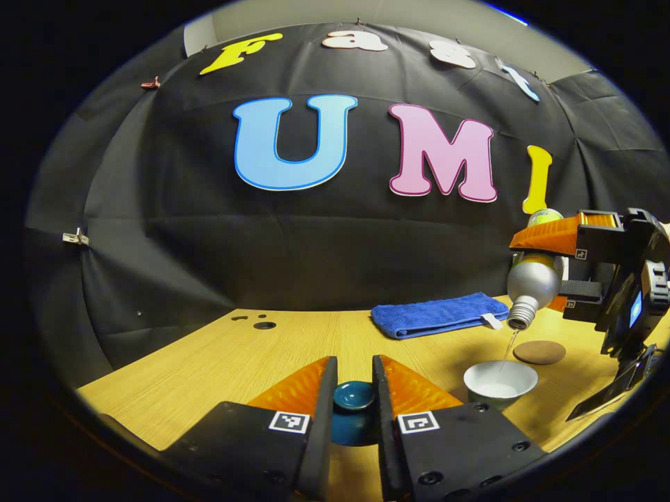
- distance from camera to the surface at (514, 189)? Report lengths in inches. Reply in plain English.
- It's roughly 22.6 inches from the lens.
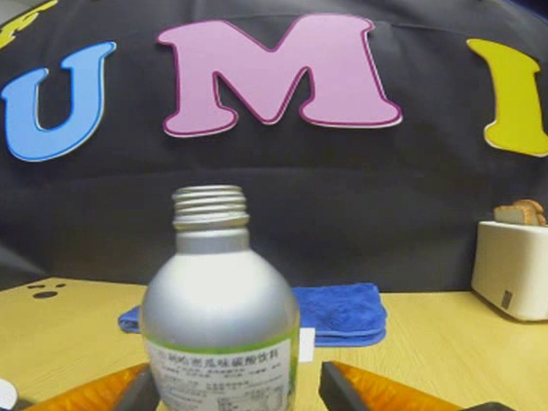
- distance from camera to the surface at (479, 214)? Report lengths in inches. Reply in plain English.
- It's roughly 16.7 inches from the lens.
